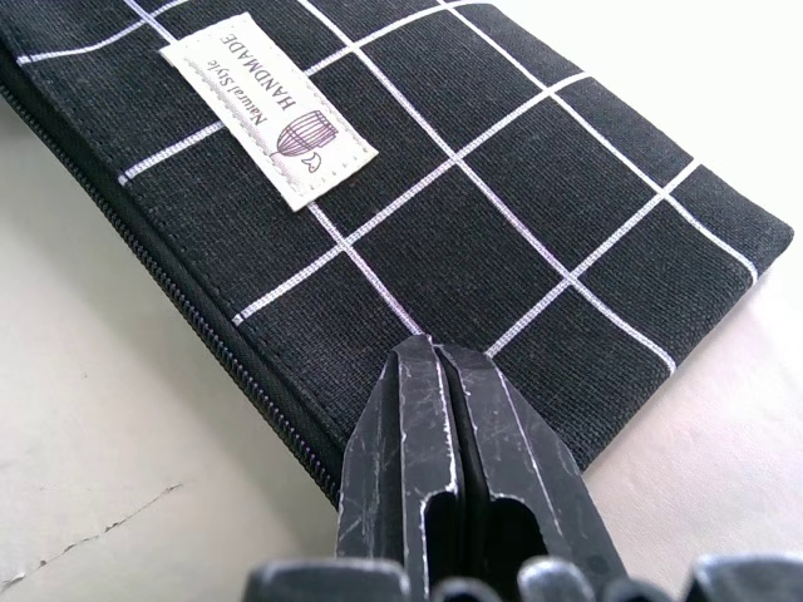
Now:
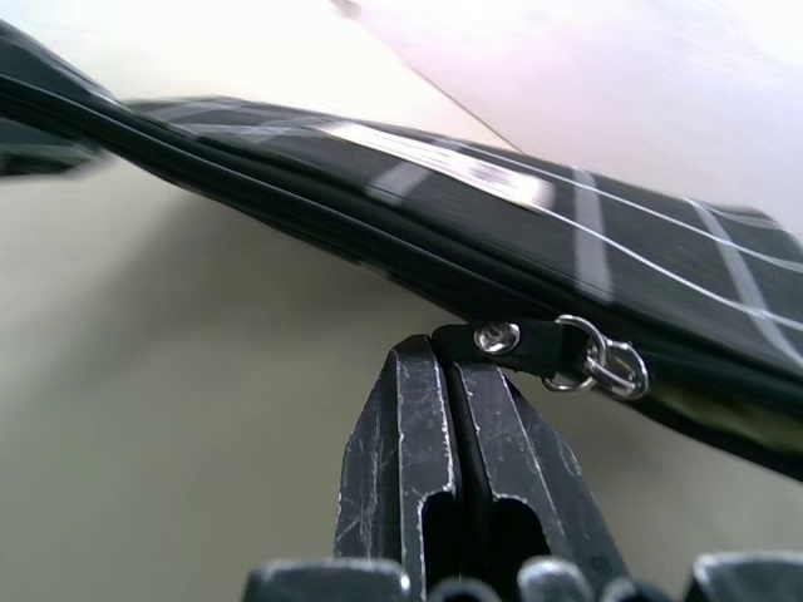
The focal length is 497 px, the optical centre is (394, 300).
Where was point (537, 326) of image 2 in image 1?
moved
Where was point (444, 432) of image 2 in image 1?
on the gripper
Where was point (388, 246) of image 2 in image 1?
moved
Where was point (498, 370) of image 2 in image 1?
on the gripper
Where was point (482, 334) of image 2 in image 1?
moved
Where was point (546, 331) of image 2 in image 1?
moved
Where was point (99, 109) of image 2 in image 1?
out of view
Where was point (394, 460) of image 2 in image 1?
on the gripper
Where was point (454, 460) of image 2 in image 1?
on the gripper
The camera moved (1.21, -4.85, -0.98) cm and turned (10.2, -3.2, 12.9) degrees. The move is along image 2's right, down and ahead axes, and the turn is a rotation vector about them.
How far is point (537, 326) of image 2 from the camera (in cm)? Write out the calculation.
Same point in image 1: it moved, so can't triangulate
Estimated depth ~ 8.1 cm
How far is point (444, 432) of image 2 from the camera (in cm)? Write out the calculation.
Same point in image 1: it moves with the camera, so can't triangulate
Estimated depth ~ 6.5 cm
